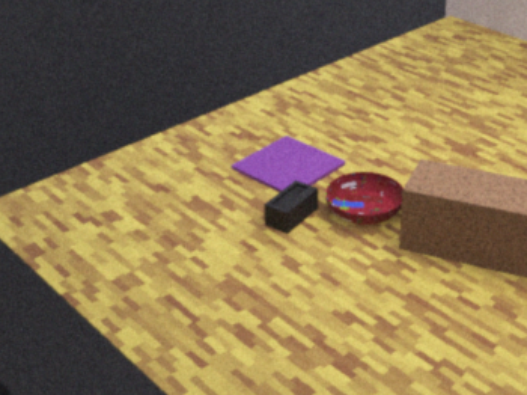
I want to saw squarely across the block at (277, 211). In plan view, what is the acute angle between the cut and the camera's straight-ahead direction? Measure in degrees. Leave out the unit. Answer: 53
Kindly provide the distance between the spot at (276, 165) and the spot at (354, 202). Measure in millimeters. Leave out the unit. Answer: 132
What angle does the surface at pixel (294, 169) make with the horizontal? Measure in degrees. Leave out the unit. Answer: 0
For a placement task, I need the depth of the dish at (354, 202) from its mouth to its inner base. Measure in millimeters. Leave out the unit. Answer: 22
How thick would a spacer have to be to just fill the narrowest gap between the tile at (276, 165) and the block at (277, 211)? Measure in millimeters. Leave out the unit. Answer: 8
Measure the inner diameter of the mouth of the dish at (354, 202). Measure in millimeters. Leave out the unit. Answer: 94
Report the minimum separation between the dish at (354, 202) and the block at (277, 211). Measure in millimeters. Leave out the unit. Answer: 9
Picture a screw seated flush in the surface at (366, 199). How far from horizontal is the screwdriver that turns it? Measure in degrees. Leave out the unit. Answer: 89
